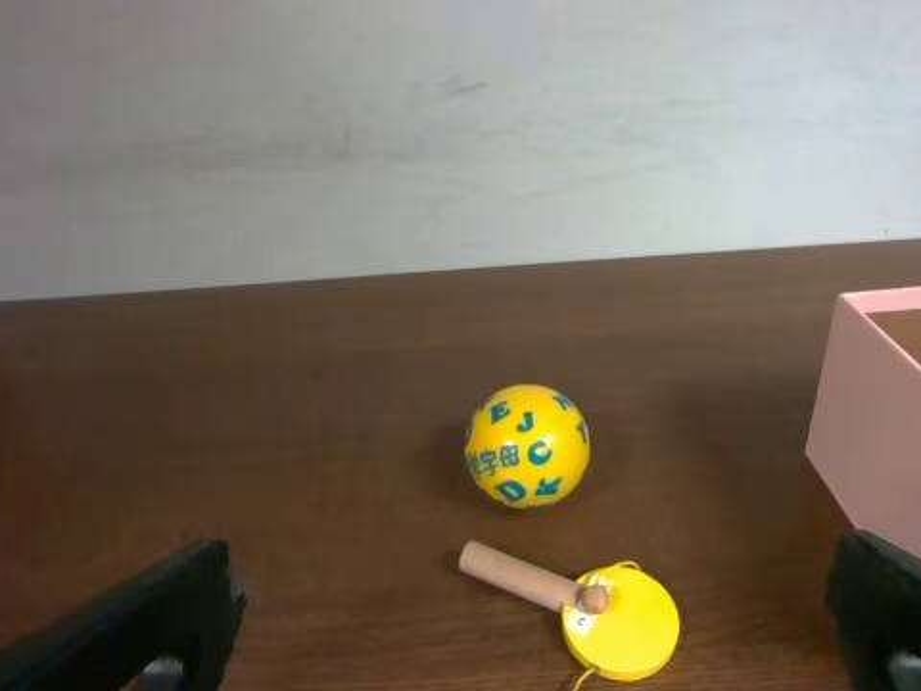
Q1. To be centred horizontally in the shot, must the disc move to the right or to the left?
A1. left

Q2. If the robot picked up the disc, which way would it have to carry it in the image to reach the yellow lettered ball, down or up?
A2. up

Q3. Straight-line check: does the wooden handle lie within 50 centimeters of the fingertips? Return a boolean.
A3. true

